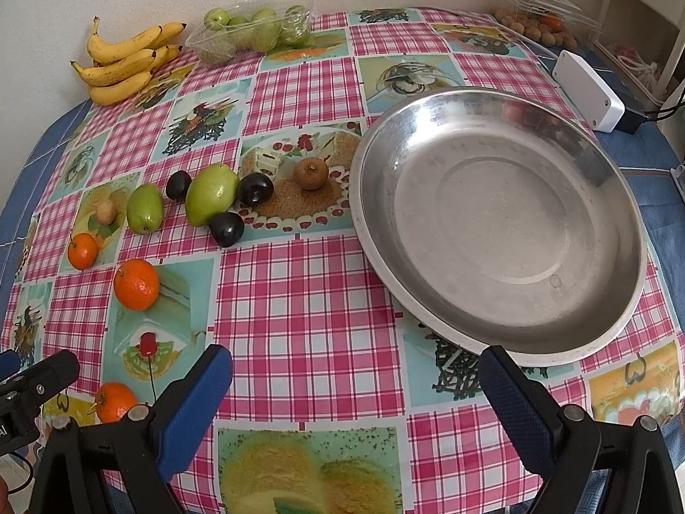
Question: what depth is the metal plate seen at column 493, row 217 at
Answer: 20.9 cm

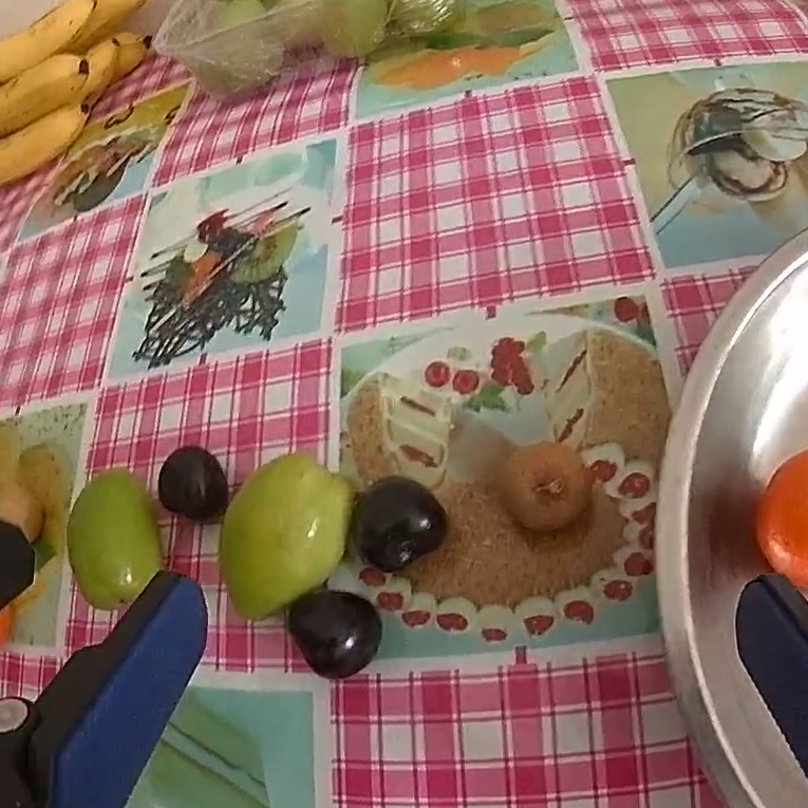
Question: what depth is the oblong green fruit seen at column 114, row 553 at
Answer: 18.9 cm

